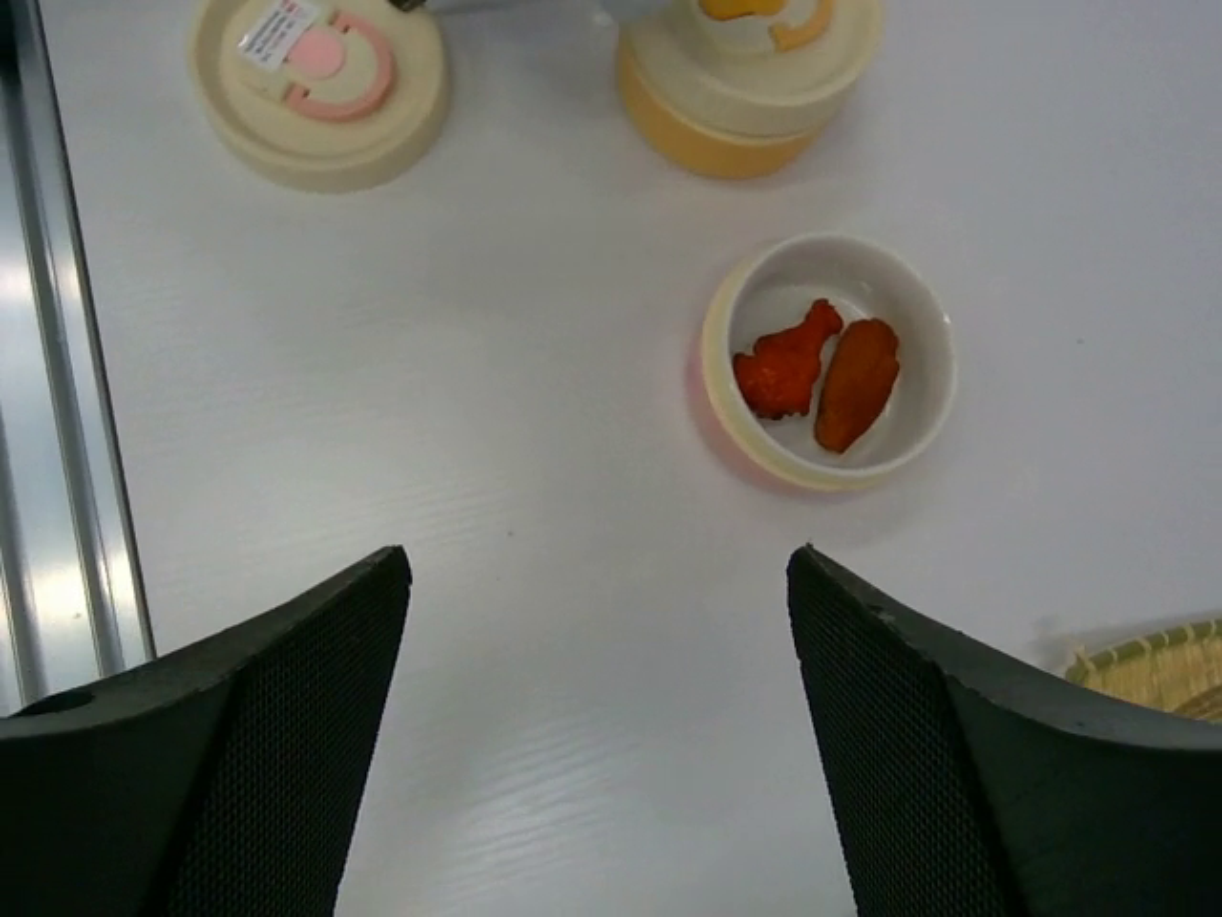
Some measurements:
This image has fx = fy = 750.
The width of the food at (863, 371) is 1.2 inches.
The 3D distance between the food at (863, 371) and the white bowl at (770, 291) comes to 2.3 inches.
In this image, the depth of the lid at (325, 94) is roughly 13.6 inches.
The camera is separated from the food at (863, 371) by 13.7 inches.
